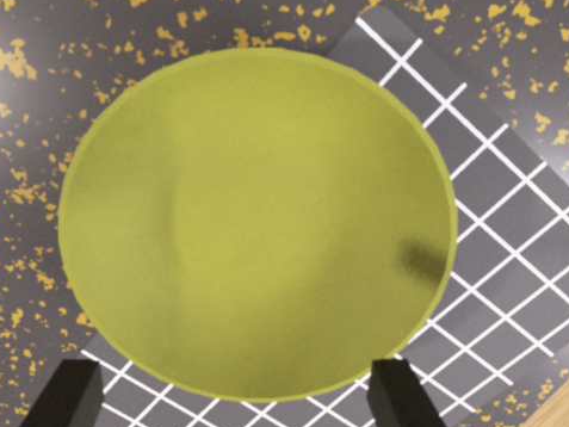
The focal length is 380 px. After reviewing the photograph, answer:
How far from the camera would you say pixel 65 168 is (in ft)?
0.603

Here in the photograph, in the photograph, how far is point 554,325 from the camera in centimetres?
24.1

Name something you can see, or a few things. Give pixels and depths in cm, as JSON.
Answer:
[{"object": "bowl", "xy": [258, 224], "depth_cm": 19.8}]

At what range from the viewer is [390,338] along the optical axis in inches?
7.82

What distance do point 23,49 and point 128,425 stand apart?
0.241 meters

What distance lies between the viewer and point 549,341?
246 mm

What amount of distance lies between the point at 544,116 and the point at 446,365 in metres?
0.156

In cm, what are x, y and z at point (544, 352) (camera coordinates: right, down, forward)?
(15.8, 8.4, 24.9)

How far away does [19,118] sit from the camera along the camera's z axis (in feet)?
0.565

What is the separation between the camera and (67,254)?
165 mm

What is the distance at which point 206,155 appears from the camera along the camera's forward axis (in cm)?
18.1

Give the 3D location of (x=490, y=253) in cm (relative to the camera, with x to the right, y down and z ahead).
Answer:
(11.2, 2.1, 21.8)

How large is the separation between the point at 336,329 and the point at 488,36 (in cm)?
16.2

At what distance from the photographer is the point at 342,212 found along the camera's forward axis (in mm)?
198
